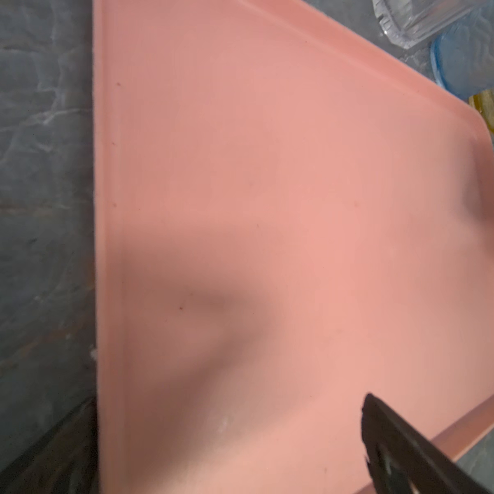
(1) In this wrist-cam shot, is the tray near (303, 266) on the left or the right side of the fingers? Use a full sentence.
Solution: Measured against the claw, the tray near (303, 266) lies right.
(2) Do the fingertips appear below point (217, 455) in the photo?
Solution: No.
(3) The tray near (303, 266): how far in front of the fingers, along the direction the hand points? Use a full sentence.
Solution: In the gripper's forward direction, the gap from the tips to the tray near (303, 266) measures 6.5cm.
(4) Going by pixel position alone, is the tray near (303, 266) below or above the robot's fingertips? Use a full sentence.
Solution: In the frame, the tray near (303, 266) is above the robot's fingertips.
